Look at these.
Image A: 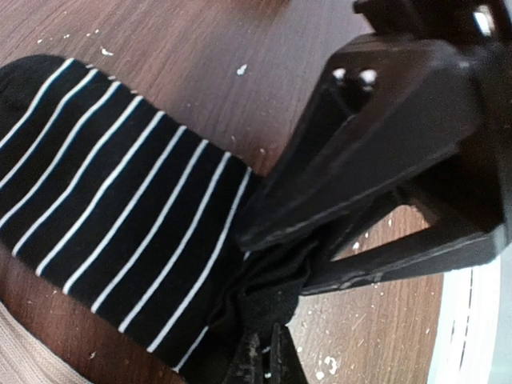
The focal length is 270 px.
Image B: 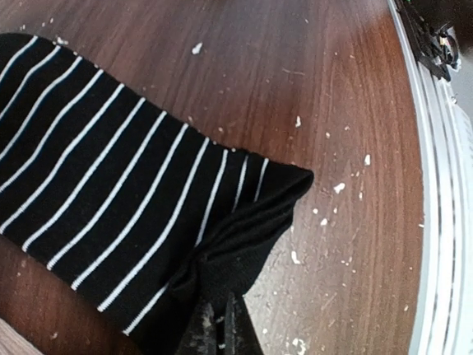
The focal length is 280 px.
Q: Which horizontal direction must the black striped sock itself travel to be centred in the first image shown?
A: Right.
